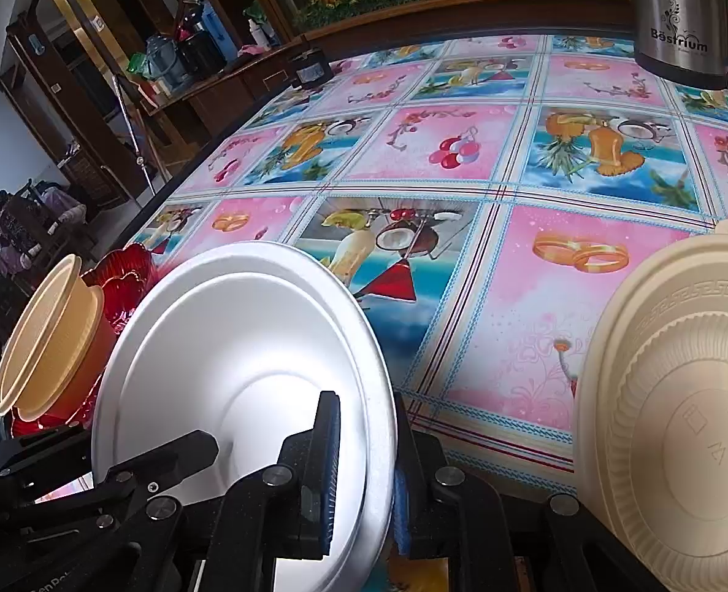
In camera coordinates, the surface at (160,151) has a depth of 204.9 cm.
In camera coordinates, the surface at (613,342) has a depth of 10.6 cm.
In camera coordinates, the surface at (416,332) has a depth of 18.4 cm.
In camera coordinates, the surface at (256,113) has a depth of 55.8 cm.
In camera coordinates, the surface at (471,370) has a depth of 16.1 cm.
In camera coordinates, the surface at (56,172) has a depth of 317.5 cm.
